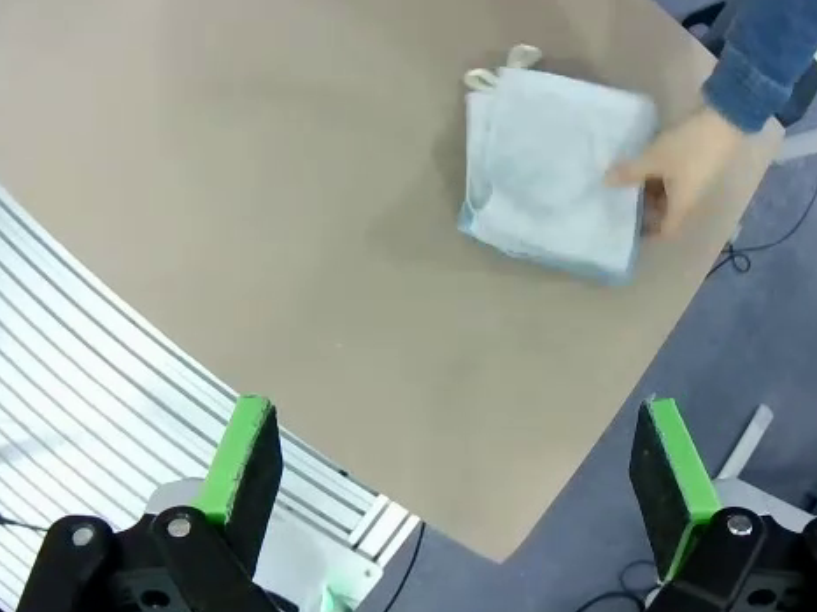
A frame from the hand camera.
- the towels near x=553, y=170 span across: 17 cm
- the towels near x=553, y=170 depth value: 58 cm
